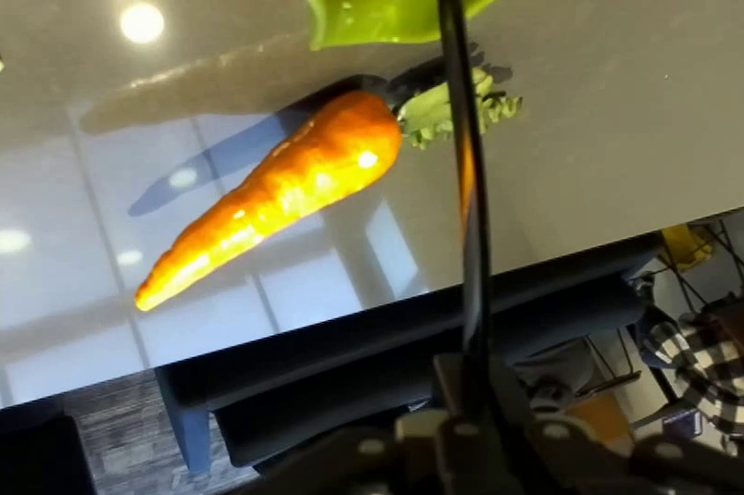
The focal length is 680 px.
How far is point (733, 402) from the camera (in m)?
3.359
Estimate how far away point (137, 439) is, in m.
4.023
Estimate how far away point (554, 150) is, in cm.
45.2
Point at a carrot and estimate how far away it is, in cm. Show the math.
Location: (338, 154)
Opposite edges: (159, 257), (394, 116)
Size in pixels = sqrt((394 - 159)**2 + (257 - 116)**2) = 274 px
True size ~ 11.9 cm
Distance from the camera = focal length * true size / size in pixels = 680 * 11.9 / 274 = 29.5 cm
